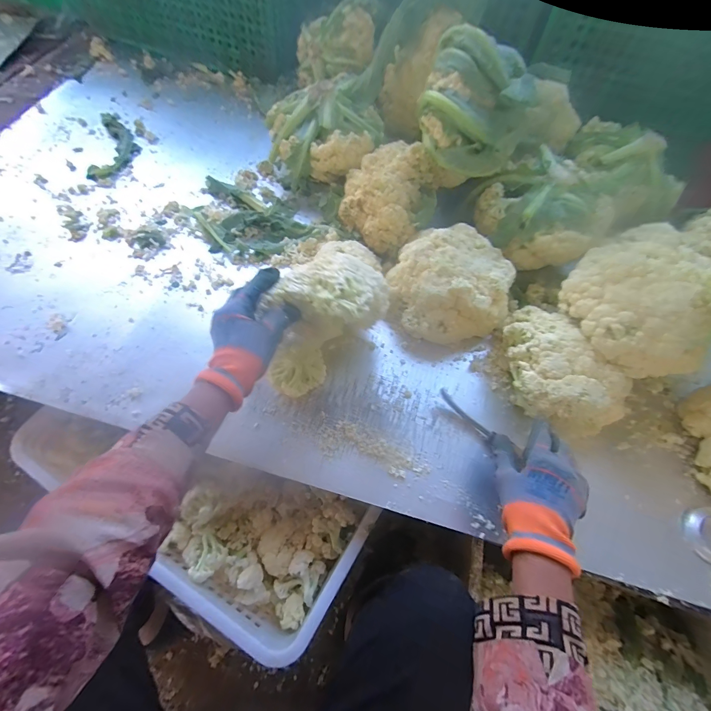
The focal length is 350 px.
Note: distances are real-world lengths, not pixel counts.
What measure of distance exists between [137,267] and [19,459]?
1.101 feet

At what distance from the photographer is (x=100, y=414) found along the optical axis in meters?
0.47

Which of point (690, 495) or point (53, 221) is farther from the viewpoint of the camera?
point (53, 221)

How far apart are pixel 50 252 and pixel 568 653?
0.86 meters

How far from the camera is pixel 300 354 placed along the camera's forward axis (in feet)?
1.57

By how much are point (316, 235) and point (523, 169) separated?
34.4 centimetres

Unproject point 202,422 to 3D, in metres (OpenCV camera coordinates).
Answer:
(-0.143, 0.063, 0.322)

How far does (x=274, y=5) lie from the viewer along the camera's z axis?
682 millimetres

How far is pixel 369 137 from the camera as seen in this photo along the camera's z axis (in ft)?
1.92

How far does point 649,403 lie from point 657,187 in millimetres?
346

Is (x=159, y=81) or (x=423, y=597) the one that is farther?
(x=159, y=81)

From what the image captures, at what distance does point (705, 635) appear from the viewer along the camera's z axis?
452 mm

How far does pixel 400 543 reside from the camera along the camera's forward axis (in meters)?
0.71

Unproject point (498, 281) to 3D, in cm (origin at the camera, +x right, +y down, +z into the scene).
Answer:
(20.1, -10.4, 48.6)

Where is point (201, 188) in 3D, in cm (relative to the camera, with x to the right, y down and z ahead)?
(-29.4, -32.0, 66.1)

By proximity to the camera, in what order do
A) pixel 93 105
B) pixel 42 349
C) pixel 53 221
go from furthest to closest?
1. pixel 93 105
2. pixel 53 221
3. pixel 42 349

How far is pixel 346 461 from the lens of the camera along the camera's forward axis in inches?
18.10

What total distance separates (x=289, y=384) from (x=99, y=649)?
0.29 m

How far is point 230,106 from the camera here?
29.74 inches

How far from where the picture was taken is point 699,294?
1.333 ft

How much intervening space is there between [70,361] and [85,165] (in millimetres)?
428

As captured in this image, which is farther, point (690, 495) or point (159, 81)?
point (159, 81)

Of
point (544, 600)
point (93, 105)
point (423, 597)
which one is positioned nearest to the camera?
point (544, 600)
